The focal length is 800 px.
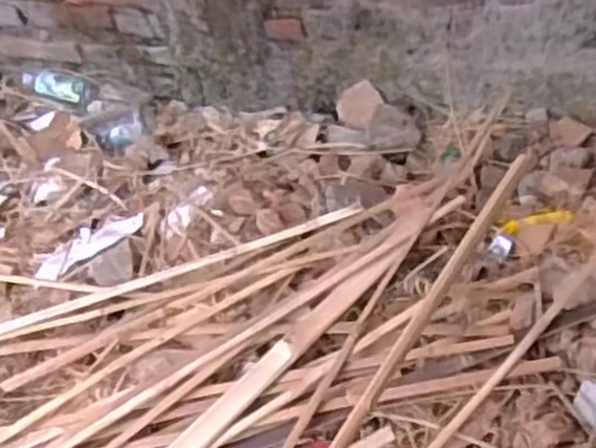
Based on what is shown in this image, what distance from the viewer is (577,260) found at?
1.07 m

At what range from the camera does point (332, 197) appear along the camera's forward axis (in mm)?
1238

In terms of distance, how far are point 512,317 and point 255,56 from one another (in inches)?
29.43

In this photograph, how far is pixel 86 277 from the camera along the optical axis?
128.6 cm

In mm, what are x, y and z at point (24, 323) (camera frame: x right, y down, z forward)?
(-392, 150, 1253)

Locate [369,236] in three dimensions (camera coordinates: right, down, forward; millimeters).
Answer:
(111, 20, 1196)

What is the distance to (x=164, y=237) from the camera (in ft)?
4.28

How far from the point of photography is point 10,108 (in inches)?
66.84

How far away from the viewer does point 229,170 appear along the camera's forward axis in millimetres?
1410

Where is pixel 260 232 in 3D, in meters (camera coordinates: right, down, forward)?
(-0.052, 0.015, 1.261)

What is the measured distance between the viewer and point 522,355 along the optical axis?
934 millimetres

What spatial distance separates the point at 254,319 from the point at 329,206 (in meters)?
0.23

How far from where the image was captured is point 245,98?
1552mm

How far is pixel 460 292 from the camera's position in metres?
1.02

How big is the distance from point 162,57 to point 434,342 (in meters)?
0.84

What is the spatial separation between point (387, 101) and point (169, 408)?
0.70 m

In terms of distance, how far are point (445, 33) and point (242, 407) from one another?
0.74 m
